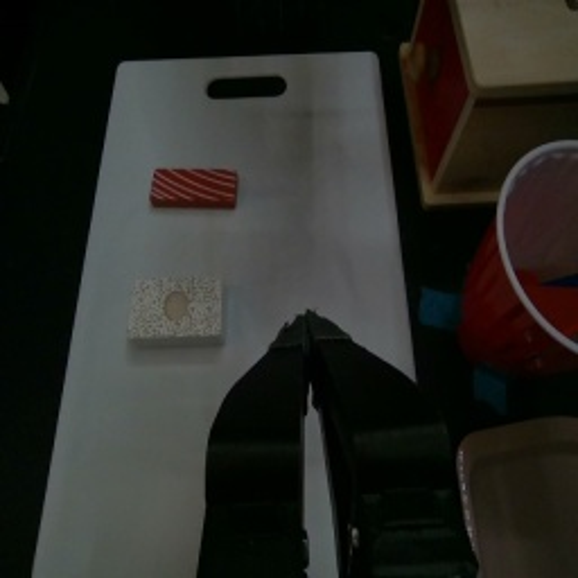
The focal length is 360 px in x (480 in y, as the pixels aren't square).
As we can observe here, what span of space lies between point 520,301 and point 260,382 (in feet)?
0.50

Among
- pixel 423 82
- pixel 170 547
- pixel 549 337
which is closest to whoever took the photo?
pixel 549 337

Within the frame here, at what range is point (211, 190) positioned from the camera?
0.30 metres

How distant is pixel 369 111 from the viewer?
13.58 inches

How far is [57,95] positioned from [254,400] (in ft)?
1.28

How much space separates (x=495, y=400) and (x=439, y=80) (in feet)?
0.64

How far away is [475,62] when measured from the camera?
0.22 metres

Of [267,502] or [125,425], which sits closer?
[267,502]

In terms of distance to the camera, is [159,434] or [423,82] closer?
[159,434]

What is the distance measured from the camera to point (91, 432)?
0.25 meters

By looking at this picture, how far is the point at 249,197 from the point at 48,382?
191mm

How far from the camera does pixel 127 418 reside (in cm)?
25.5

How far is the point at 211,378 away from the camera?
0.26m

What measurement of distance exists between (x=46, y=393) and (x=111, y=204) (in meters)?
0.13

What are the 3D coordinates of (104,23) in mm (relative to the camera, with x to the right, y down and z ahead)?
(-207, -221, 391)

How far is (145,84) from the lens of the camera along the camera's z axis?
1.174ft

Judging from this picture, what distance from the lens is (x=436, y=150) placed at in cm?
29.5

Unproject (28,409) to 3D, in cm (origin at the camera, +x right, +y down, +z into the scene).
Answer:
(-19.3, 6.7, 25.7)

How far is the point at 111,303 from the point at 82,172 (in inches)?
4.36

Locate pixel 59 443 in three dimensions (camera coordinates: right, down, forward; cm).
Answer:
(-16.4, 8.3, 24.9)

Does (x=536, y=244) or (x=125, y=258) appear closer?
(x=536, y=244)

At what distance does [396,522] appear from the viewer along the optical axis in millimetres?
69

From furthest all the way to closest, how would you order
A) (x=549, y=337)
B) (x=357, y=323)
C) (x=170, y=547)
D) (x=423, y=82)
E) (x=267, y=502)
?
(x=423, y=82)
(x=357, y=323)
(x=170, y=547)
(x=549, y=337)
(x=267, y=502)
